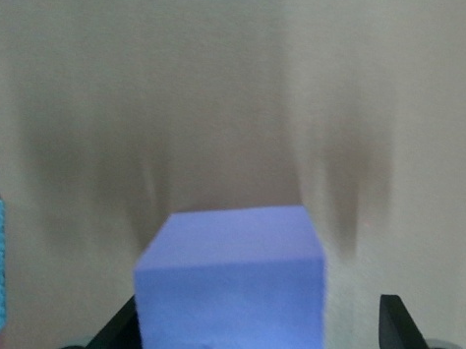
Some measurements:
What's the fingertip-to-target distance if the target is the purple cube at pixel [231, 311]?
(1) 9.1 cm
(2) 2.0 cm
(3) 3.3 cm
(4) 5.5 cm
4
